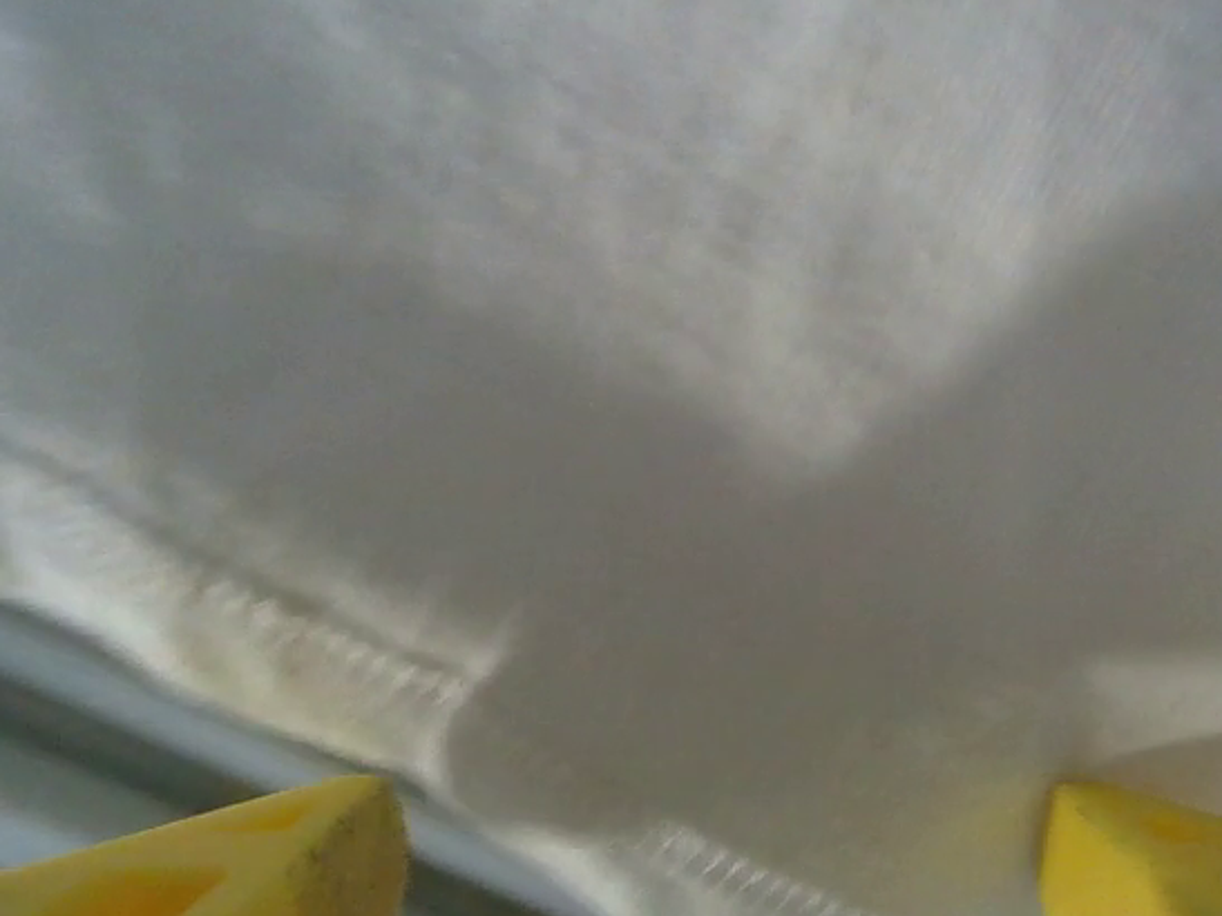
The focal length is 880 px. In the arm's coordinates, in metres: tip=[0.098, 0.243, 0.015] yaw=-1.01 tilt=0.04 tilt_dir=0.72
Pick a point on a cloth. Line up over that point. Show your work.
Cloth: at (742, 425)
Going straight down, the gripper lands at: (723, 815)
Error right in the picture ≈ 0.001 m
Error up in the picture ≈ 0.045 m
Picture right, in the arm's axes = (cos(yaw), sin(yaw)) = (cos(-1.01), sin(-1.01)) = (0.532, -0.847)
Picture up, in the arm's axes = (-sin(yaw), cos(yaw)) = (0.847, 0.532)
Move = error right * picture right + error up * picture up = 0.001 * (0.532, -0.847) + 0.045 * (0.847, 0.532) = (0.039, 0.023) m
Target = tip + move = (0.098, 0.243) + (0.039, 0.023) = (0.137, 0.266) m
Distance to move = sqrt(0.039^2 + 0.023^2) = 0.045 m
Lined up before the move (within 0.02 m)? 0.045 >= 0.02, so no
